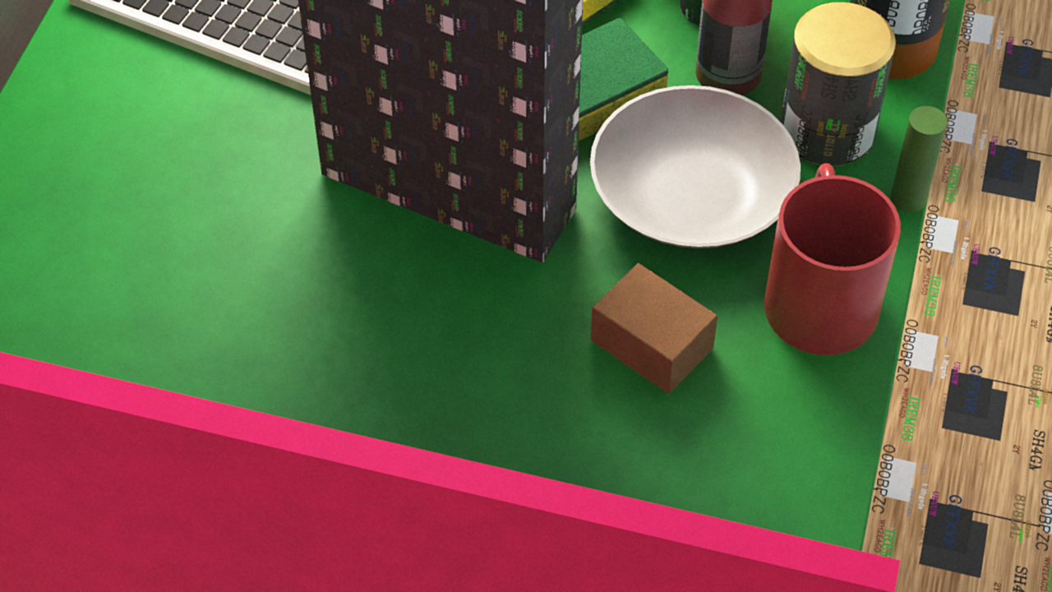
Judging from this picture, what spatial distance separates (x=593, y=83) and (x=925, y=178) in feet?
0.862

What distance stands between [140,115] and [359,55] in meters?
0.257

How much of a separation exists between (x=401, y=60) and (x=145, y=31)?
1.095 feet

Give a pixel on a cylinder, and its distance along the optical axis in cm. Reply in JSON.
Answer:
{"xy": [918, 159], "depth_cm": 140.8}

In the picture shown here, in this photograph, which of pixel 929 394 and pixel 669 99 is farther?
pixel 929 394

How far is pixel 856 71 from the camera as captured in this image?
139.6 cm

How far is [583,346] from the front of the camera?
138.5cm

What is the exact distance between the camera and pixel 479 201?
1407 millimetres

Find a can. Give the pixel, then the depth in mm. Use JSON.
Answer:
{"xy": [837, 82], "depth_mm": 1404}

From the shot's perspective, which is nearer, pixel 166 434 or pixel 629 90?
pixel 166 434

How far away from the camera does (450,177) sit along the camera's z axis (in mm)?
1400

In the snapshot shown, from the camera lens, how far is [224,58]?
5.060 ft

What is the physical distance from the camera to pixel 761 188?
4.786 feet

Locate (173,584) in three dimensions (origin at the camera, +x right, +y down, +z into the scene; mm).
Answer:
(-230, 188, 1257)

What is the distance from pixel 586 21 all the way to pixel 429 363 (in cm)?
35.3

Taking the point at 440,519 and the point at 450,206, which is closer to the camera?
the point at 440,519

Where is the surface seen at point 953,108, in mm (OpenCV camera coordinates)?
(542, -238, 2441)

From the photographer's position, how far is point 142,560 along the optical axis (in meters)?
1.240

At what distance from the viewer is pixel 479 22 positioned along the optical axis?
4.115 ft
